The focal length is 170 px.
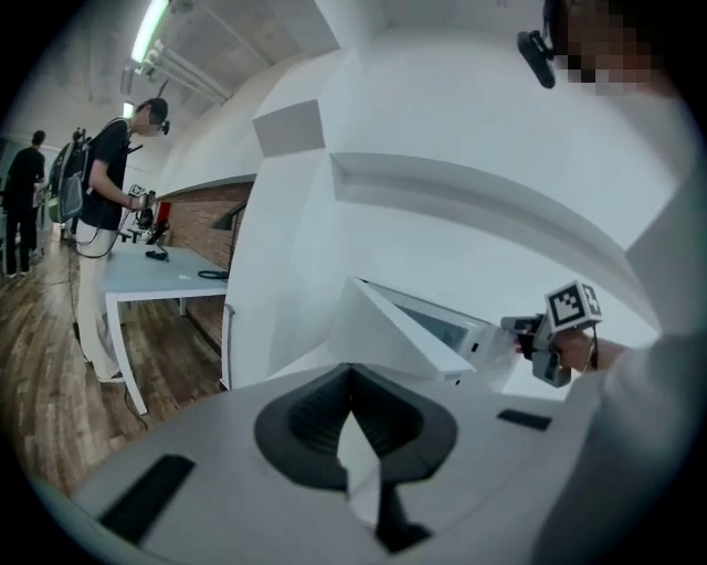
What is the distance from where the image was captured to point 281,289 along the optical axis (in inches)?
24.58

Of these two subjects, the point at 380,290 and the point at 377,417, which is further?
the point at 380,290

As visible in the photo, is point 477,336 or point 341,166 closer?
point 477,336

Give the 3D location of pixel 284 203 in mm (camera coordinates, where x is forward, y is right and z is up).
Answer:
(630, -285, 331)

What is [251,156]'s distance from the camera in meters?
0.816

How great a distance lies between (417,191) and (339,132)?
419 mm

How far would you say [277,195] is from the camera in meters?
0.646

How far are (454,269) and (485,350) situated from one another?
14.76 inches

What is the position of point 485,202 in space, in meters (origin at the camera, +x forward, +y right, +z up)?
(0.535, 0.540, 0.328)

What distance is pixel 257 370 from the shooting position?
0.676 metres

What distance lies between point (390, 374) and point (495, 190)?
752 mm

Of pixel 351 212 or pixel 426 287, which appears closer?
pixel 426 287

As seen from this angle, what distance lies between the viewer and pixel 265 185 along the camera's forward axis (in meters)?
0.678

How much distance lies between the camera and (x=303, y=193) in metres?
0.599

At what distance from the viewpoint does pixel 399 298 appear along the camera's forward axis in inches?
15.31

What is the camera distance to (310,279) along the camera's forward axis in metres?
0.768

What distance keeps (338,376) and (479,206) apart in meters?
0.781
